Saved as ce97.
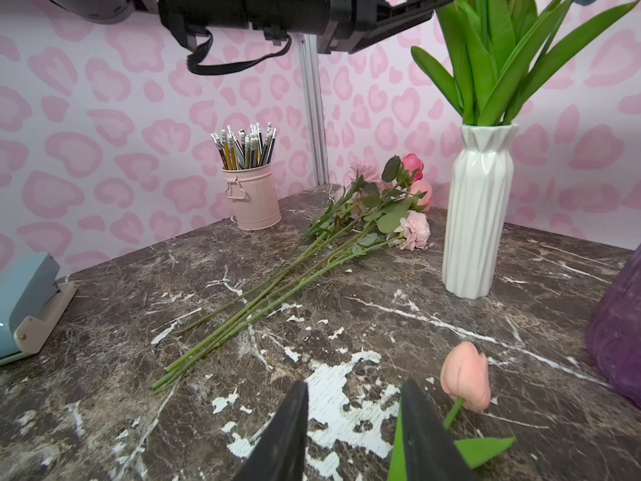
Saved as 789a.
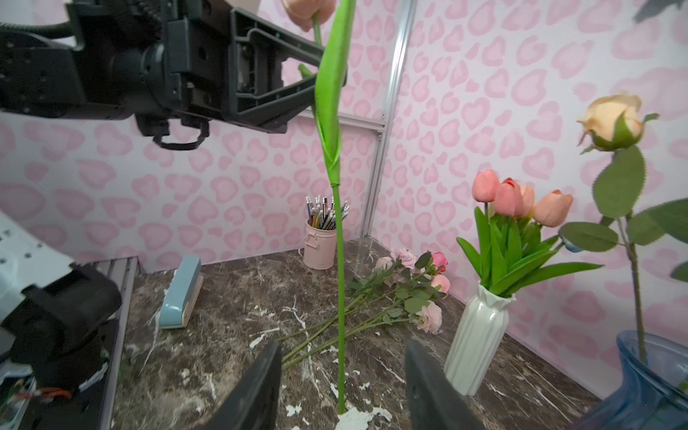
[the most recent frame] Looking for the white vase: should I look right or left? right
